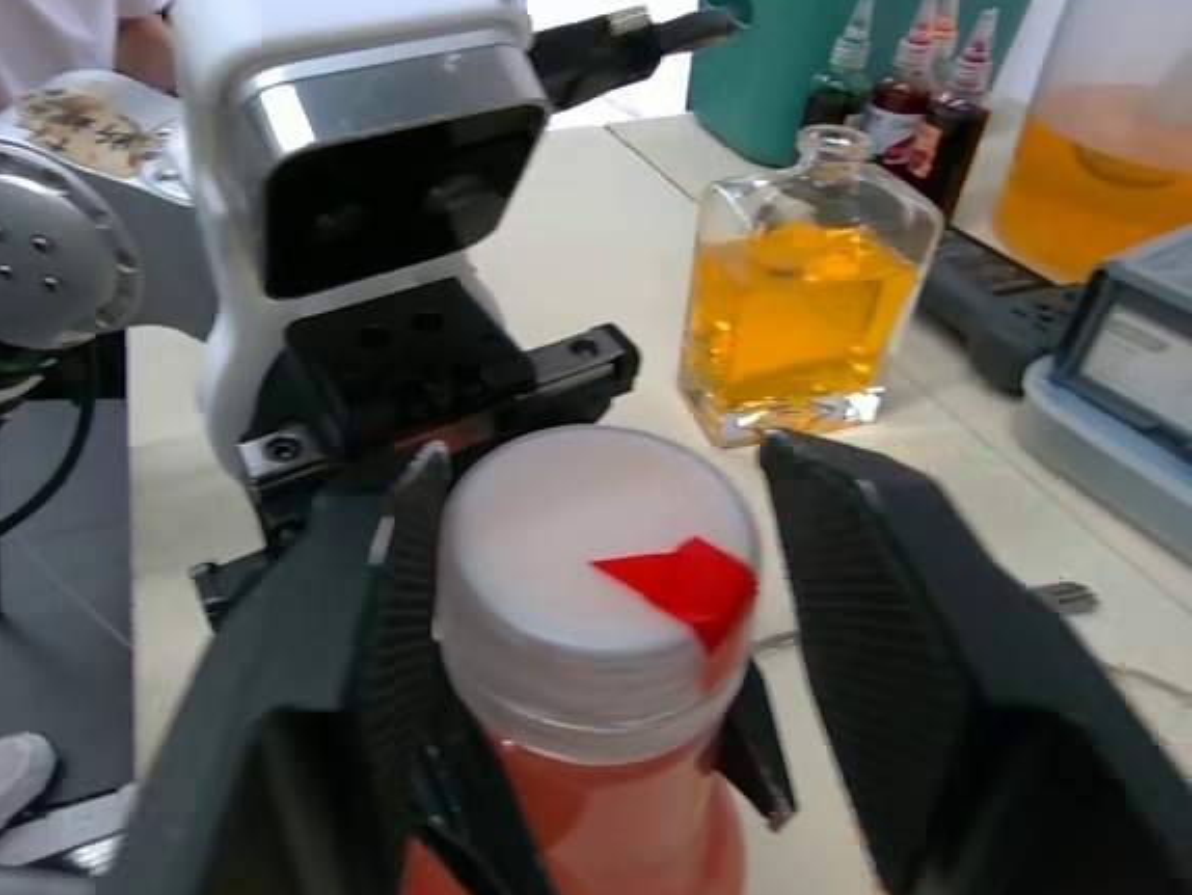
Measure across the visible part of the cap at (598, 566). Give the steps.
Physical size ≈ 4.3 cm
Endpoints: (585, 763), (608, 427)
Size in pixels = √((608 - 585)² + (763 - 427)²) = 337 px
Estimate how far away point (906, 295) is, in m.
0.361
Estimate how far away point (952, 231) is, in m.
0.485
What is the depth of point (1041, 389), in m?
0.379
